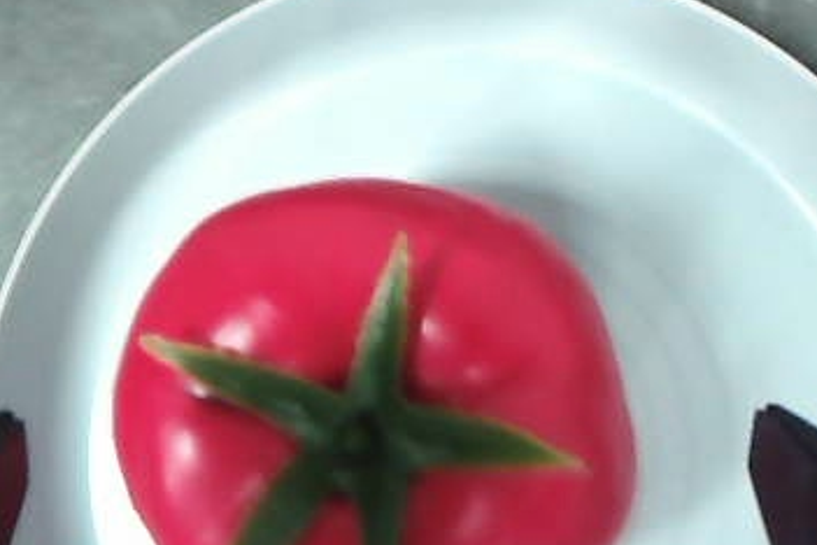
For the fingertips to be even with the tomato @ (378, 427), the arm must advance 1.7 centimetres.
